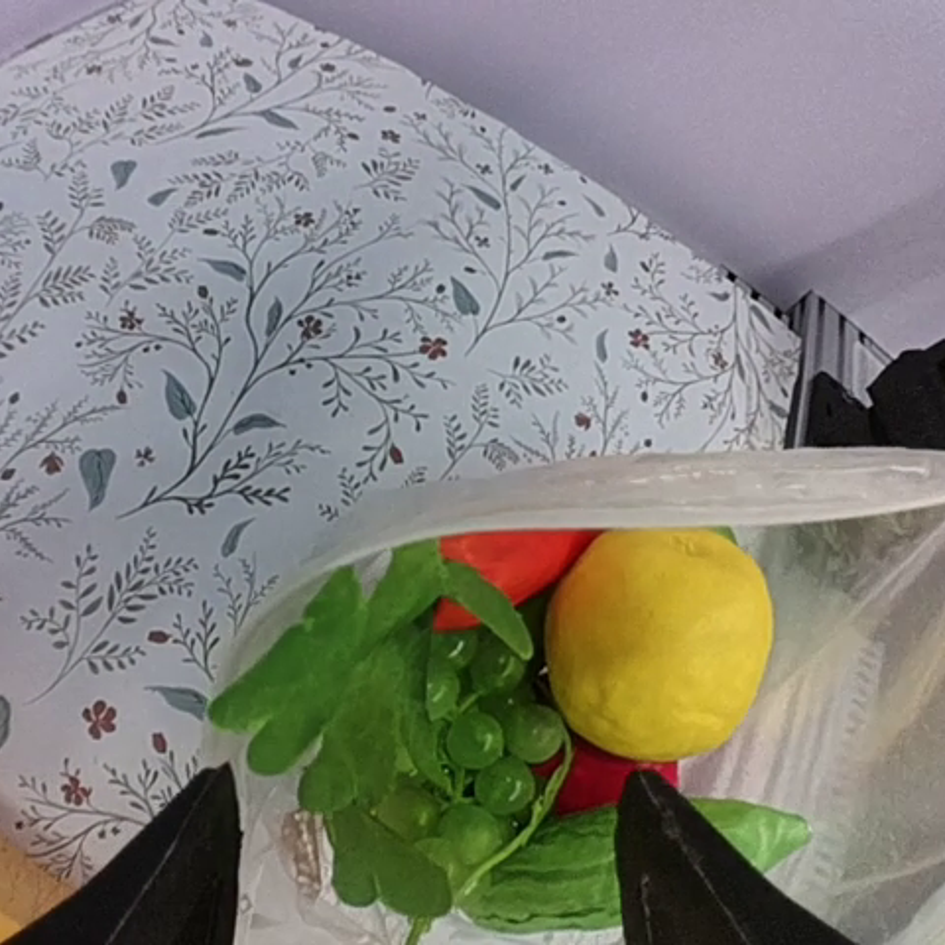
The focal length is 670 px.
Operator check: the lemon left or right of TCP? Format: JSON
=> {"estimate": "right"}
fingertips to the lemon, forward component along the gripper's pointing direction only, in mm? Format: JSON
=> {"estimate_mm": 74}
